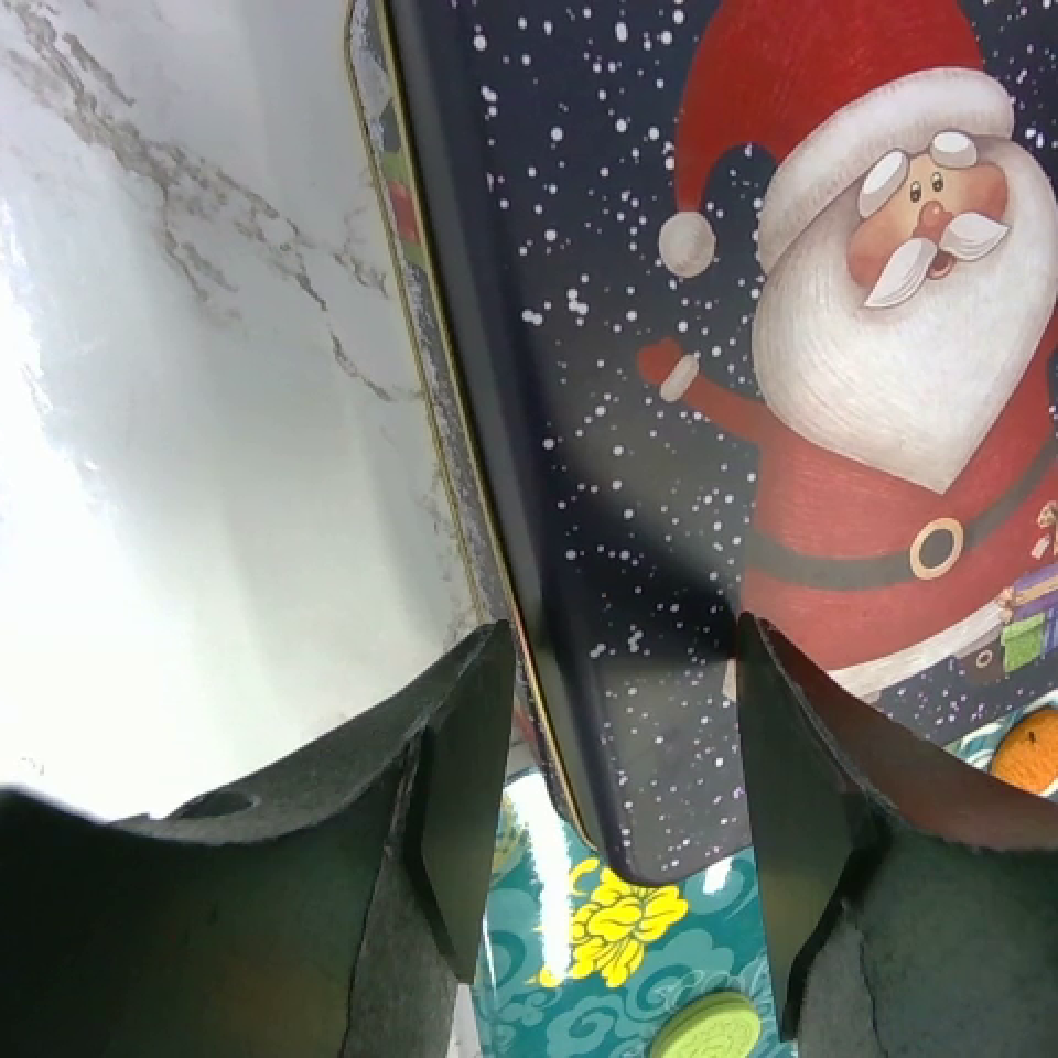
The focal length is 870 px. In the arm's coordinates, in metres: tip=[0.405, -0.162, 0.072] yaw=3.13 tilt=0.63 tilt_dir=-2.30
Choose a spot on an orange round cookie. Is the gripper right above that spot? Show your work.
Orange round cookie: pixel (1037, 750)
Where the gripper would land: (620, 641)
Error right in the picture: about 0.204 m
Error up in the picture: about -0.136 m
Picture right, in the arm's axes = (cos(yaw), sin(yaw)) = (cos(3.13), sin(3.13)) = (-1.000, 0.012)
Picture up, in the arm's axes = (-sin(yaw), cos(yaw)) = (-0.012, -1.000)
Move = error right * picture right + error up * picture up = 0.204 * (-1.000, 0.012) + (-0.136) * (-0.012, -1.000) = (-0.202, 0.138) m
New position = tip + move = (0.405, -0.162) + (-0.202, 0.138) = (0.203, -0.024) m
Distance to move = sqrt((-0.202)^2 + 0.138^2) = 0.245 m
Lined up (within 0.02 m)? 0.245 >= 0.02, so no
